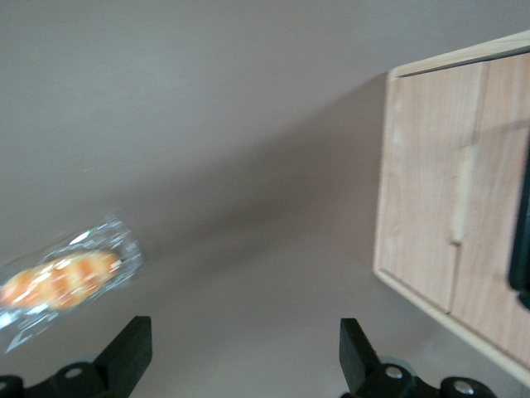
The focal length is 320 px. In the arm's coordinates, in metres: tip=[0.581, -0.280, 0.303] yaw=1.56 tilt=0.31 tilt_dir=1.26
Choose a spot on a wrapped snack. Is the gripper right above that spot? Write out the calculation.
Wrapped snack: at (62, 279)
Where the gripper would land: (191, 187)
Offset right in the picture: about -0.177 m
Offset up in the picture: about -0.110 m
Picture right, in the arm's axes = (cos(yaw), sin(yaw)) = (cos(1.56), sin(1.56)) = (0.011, 1.000)
Picture up, in the arm's axes = (-sin(yaw), cos(yaw)) = (-1.000, 0.011)
Move = offset right * picture right + offset up * picture up = -0.177 * (0.011, 1.000) + (-0.110) * (-1.000, 0.011) = (0.108, -0.178) m
Goal = tip + move = (0.581, -0.280) + (0.108, -0.178) = (0.689, -0.458) m
Distance to move = sqrt(0.108^2 + (-0.178)^2) = 0.208 m
Lined up (within 0.02 m)? 0.208 >= 0.02, so no
